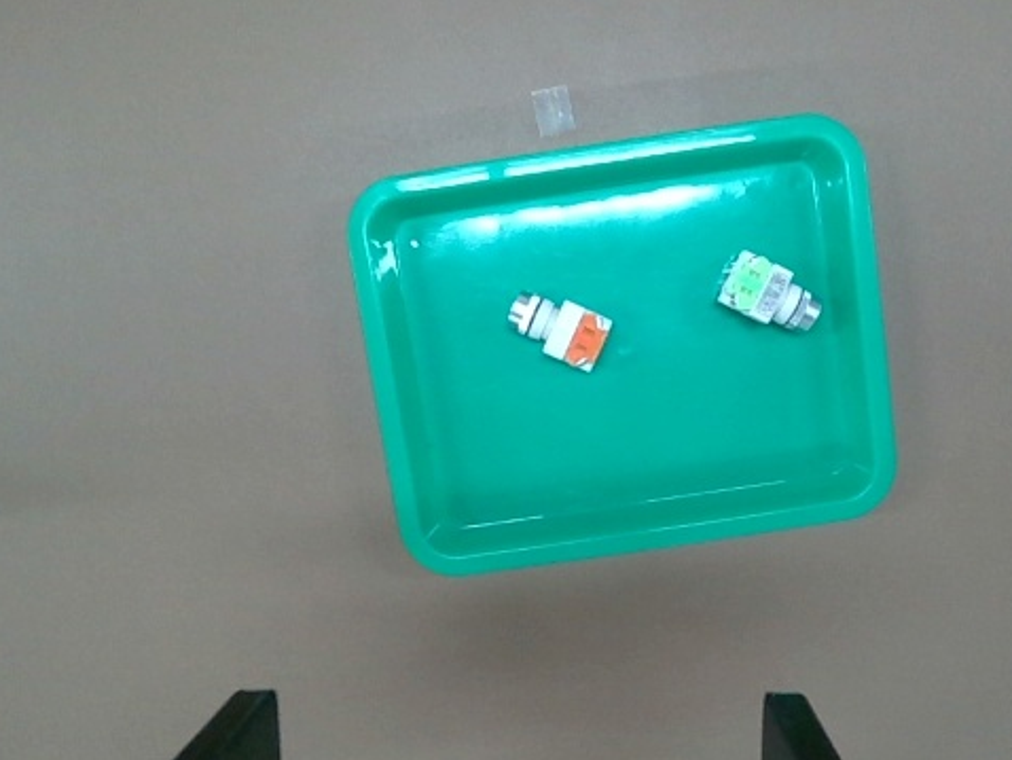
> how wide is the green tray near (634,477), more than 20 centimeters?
yes
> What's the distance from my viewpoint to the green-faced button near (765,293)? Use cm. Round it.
Somewhere near 54 centimeters.
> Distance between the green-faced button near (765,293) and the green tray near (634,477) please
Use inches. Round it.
I get 6 inches.
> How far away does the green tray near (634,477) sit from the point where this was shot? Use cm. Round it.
Estimated at 57 centimeters.
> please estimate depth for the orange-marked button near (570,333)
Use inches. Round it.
The camera is 21 inches from the orange-marked button near (570,333).
